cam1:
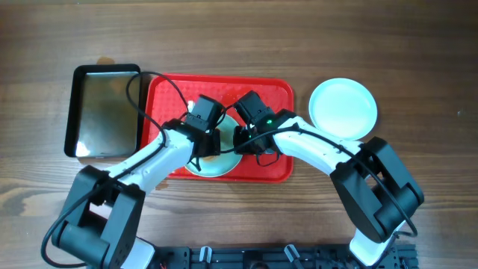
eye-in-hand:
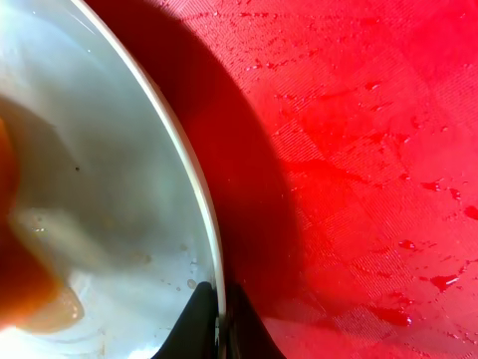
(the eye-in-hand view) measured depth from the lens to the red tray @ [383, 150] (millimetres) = 75
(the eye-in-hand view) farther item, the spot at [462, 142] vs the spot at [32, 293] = spot at [32, 293]
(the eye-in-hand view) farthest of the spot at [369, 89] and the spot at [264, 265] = spot at [264, 265]
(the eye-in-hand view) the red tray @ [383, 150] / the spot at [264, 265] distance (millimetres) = 44
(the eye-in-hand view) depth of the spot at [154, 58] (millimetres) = 84
